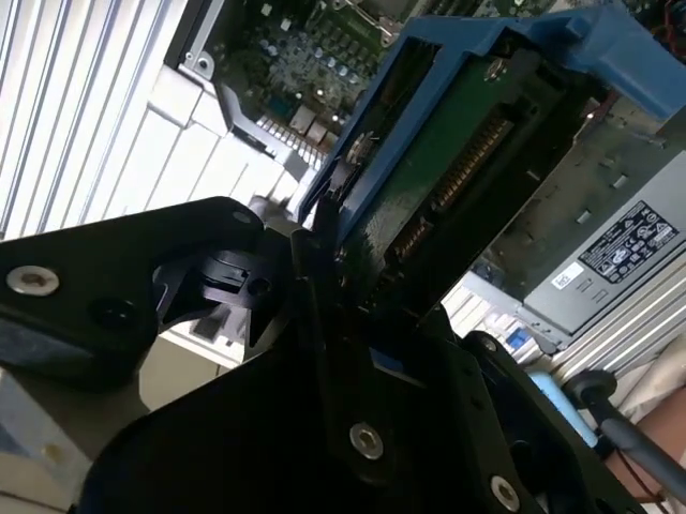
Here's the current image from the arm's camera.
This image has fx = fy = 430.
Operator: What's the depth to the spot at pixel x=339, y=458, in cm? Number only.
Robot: 6
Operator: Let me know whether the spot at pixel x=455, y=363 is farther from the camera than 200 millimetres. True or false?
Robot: false
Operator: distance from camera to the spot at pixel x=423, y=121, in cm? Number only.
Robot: 12
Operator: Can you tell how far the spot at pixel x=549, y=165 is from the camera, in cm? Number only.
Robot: 9
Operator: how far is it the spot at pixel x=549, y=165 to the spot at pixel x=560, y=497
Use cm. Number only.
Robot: 7
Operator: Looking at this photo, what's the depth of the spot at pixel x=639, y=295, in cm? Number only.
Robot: 58
